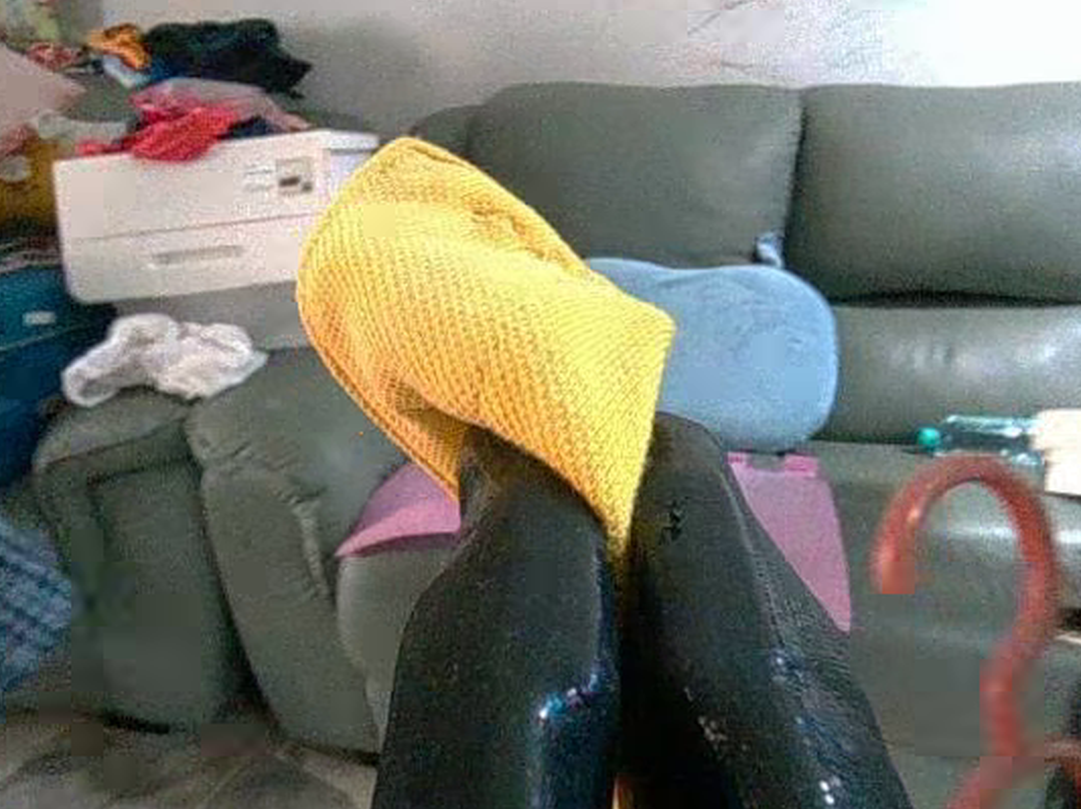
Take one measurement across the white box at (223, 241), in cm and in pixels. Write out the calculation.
Actual span ~ 22.5 cm
Edge pixels: (215, 145), (231, 323)
Span in pixels = sqrt((231 - 215)**2 + (323 - 145)**2) = 179 px
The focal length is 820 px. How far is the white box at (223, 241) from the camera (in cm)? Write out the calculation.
Distance from the camera = focal length * actual span / span in pixels = 820 * 22.5 / 179 = 103.1 cm
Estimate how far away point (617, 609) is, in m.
0.07
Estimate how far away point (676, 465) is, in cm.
7.7
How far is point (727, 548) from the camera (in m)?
0.07
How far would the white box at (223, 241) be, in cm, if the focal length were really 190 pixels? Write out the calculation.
Distance from the camera = focal length * actual span / span in pixels = 190 * 22.5 / 179 = 23.9 cm
